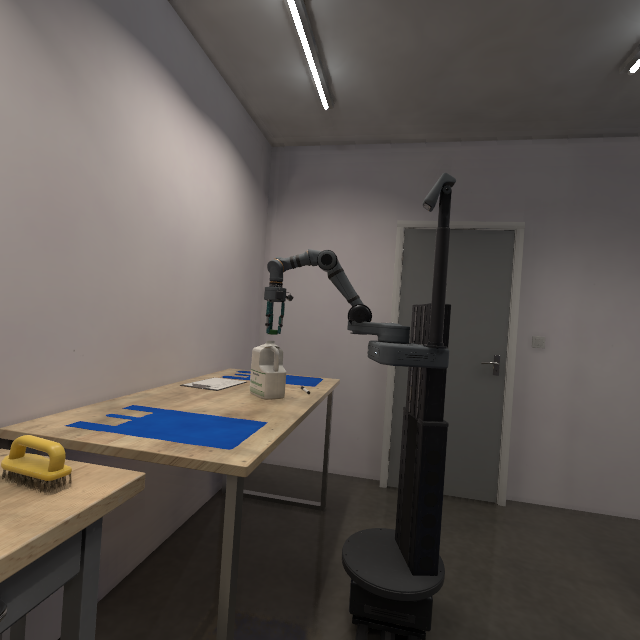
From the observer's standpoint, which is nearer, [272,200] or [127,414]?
[127,414]

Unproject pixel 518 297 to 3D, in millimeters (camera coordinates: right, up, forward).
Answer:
(1427, 162, 2722)

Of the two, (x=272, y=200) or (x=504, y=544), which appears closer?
(x=504, y=544)

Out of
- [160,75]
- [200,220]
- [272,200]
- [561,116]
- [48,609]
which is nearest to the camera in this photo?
[48,609]

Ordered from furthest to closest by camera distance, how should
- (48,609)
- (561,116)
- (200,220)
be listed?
(561,116) > (200,220) > (48,609)

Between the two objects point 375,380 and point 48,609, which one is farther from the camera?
point 375,380

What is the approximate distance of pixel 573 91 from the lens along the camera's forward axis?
2.242 meters

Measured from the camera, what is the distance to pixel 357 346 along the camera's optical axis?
121.02 inches

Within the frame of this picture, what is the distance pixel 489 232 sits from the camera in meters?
2.781

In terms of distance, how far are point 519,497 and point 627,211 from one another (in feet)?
7.258

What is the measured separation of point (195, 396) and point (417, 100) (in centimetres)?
224.4

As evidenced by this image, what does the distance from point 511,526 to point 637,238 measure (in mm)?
2176

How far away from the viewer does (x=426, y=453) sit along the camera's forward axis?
152.2 centimetres

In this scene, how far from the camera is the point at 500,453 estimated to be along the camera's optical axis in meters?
2.746

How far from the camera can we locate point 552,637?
1.571 metres

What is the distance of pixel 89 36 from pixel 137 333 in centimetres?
114.4

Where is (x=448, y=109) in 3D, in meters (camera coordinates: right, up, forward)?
(0.853, 1.397, 2.513)

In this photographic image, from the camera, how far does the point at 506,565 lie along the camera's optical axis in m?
2.035

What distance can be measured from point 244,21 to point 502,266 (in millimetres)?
2208

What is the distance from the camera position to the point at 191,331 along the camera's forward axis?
217.7cm

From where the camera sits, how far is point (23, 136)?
45.64 inches

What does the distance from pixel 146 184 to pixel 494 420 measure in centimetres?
267.2

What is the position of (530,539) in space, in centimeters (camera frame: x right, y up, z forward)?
(128.3, -133.8, 230.7)
